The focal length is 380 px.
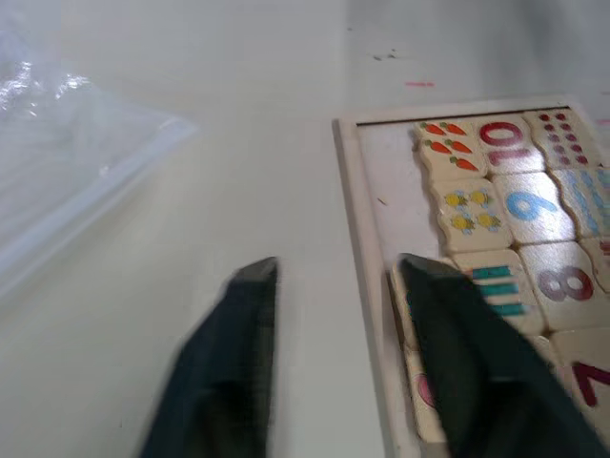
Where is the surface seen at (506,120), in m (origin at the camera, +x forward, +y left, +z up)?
(0.192, -0.104, 0.056)

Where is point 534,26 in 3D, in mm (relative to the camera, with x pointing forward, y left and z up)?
(231, -143, 126)

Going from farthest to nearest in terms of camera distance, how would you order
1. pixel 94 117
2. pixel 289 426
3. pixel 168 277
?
pixel 94 117 > pixel 168 277 > pixel 289 426

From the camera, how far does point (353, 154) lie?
7.42 inches

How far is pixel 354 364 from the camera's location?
144mm

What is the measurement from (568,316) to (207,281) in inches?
5.74

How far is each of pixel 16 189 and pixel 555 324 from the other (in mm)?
246

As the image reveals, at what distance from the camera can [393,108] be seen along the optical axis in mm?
204

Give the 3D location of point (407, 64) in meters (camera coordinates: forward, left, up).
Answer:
(0.219, -0.061, 0.096)

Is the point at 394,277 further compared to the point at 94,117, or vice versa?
the point at 94,117

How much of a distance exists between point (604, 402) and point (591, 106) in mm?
153

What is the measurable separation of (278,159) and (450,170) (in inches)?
3.28

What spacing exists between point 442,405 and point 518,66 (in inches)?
8.43

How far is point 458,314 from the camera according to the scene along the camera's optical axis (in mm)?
69

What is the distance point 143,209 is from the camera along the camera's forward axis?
0.18 m

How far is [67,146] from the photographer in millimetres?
194

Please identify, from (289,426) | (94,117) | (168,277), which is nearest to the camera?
(289,426)

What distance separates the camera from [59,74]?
0.22 m

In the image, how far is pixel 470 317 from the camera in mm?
68

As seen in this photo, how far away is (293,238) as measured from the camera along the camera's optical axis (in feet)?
0.56

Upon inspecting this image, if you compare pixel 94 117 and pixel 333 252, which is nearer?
pixel 333 252

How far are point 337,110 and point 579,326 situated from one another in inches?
5.82

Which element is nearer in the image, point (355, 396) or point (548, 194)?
point (355, 396)
